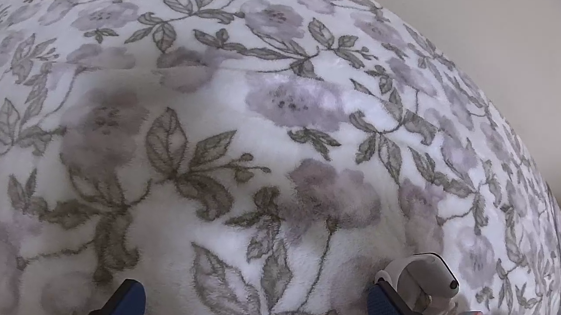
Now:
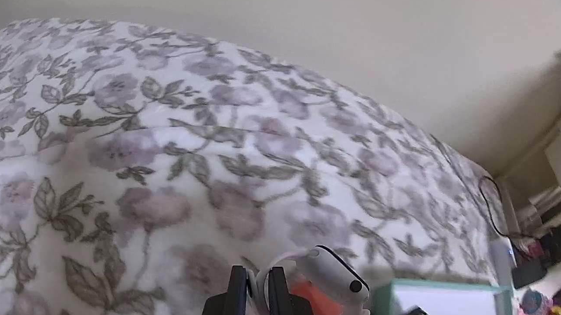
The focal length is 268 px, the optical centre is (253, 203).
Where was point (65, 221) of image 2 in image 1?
[201, 186]
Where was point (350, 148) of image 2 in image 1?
[501, 176]
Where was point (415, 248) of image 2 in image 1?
[524, 298]
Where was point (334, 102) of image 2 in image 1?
[488, 118]
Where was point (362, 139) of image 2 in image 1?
[507, 169]
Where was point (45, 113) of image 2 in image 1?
[170, 22]
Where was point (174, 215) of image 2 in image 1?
[363, 214]
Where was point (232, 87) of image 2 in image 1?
[408, 66]
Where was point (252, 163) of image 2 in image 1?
[438, 169]
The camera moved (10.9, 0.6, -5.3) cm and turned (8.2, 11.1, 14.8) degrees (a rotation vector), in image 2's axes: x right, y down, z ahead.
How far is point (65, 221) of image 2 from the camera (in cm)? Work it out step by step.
Same point in image 1: (201, 186)
Lens distortion: too large to triangulate
Depth ≈ 19.2 cm
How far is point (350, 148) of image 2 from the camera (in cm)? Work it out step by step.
Same point in image 1: (501, 176)
Lens distortion: too large to triangulate
Depth ≈ 32.7 cm
